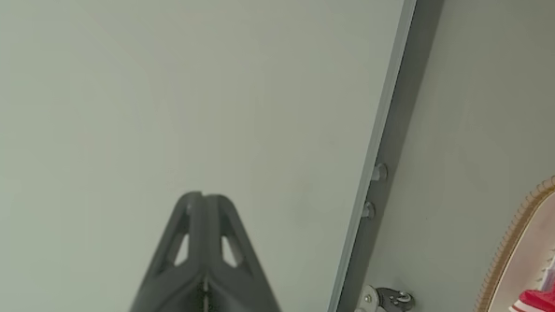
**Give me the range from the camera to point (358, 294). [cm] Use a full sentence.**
From the viewpoint of this photo, point (358, 294) is 109.9 centimetres away.

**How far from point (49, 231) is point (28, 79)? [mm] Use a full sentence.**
Taking depth into account, point (28, 79) and point (49, 231) are 270 millimetres apart.

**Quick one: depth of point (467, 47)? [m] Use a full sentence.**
Relative to the camera, point (467, 47) sits at a depth of 0.760 metres.

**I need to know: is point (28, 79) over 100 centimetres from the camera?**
No.

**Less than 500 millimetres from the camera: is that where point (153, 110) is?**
No.

